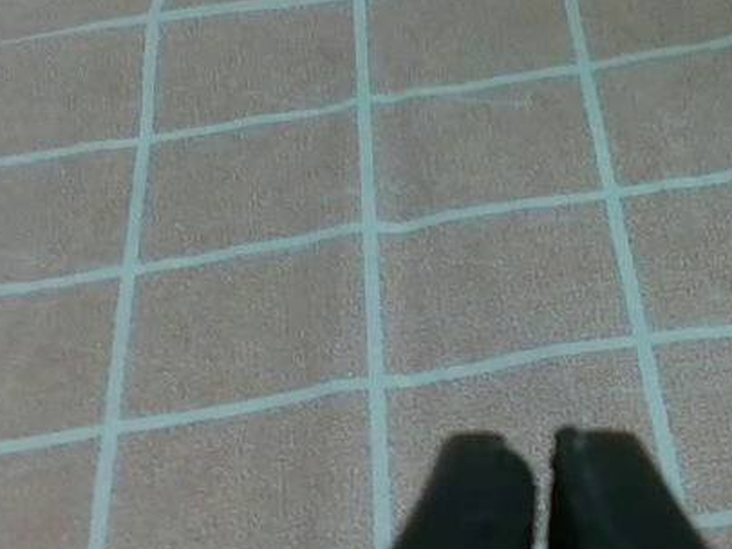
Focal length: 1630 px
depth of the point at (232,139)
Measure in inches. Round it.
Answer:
14
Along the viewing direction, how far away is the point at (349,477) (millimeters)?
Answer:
281
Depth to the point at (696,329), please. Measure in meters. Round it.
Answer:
0.29
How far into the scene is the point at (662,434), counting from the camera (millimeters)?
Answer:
274
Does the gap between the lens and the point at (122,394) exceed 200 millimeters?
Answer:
Yes.
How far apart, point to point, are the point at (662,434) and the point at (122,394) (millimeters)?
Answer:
98
